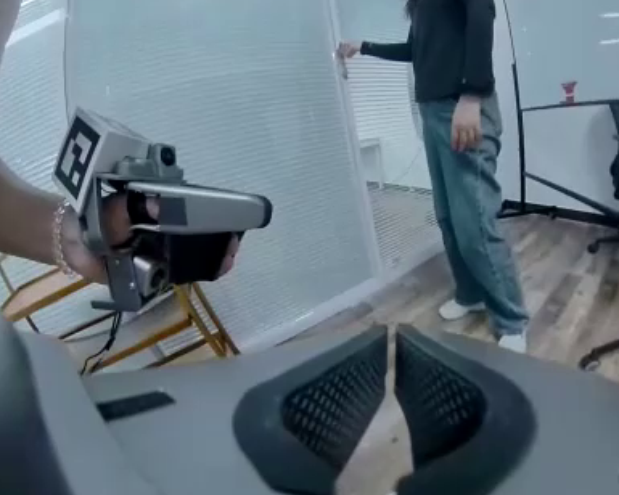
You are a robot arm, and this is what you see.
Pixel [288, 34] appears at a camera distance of 76.5 centimetres.
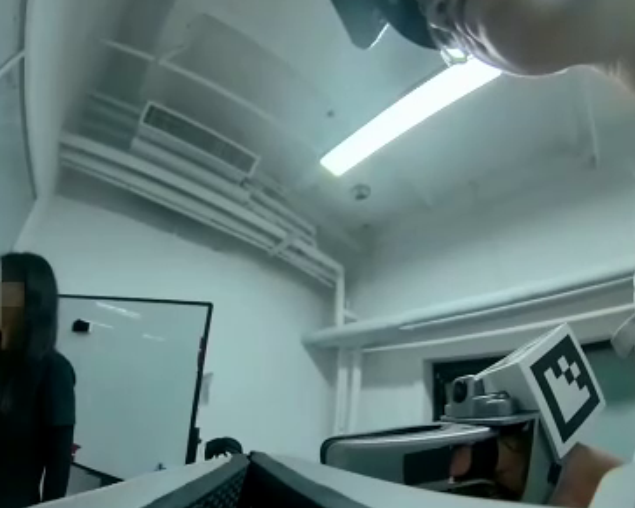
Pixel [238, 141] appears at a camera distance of 209.8 centimetres.
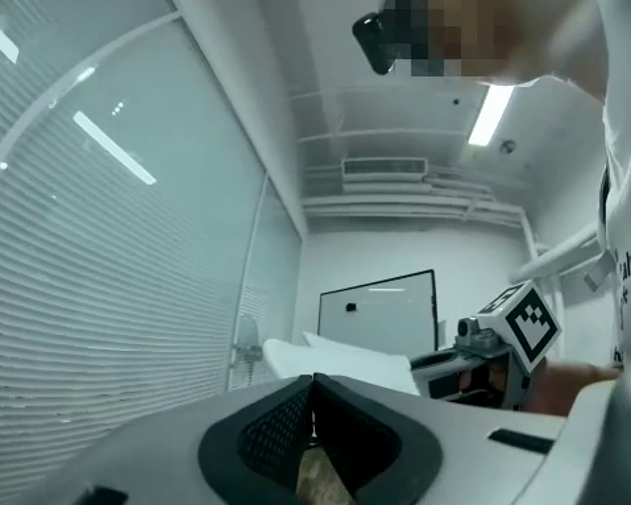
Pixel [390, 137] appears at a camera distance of 194.8 centimetres.
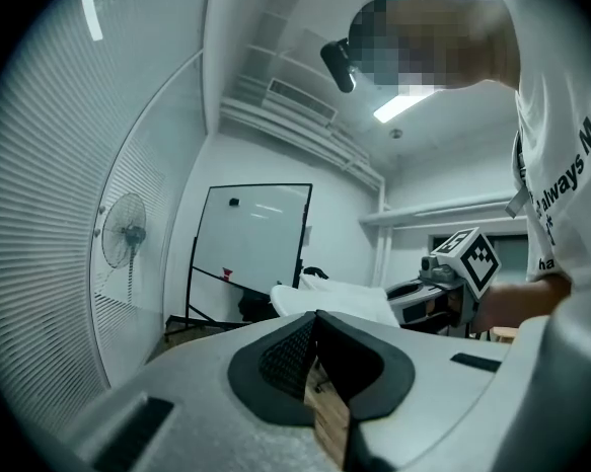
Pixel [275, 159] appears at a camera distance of 204.5 centimetres.
